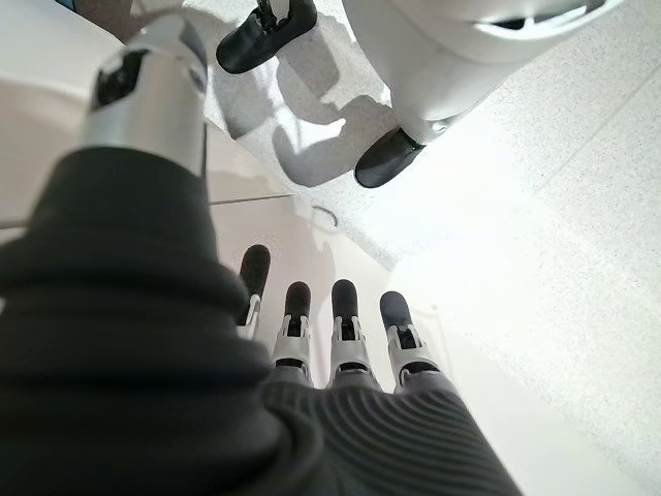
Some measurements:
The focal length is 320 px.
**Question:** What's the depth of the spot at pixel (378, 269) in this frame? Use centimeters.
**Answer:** around 46.3 centimeters

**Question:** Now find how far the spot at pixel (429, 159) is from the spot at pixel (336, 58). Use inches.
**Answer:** around 9.3 inches

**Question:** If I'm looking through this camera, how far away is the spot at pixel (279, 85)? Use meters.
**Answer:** around 0.584 meters

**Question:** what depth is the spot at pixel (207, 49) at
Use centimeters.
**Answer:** around 58.4 centimeters

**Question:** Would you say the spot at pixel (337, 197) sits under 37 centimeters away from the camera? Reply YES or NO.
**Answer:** NO

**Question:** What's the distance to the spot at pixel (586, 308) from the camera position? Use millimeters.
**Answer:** around 571 millimeters

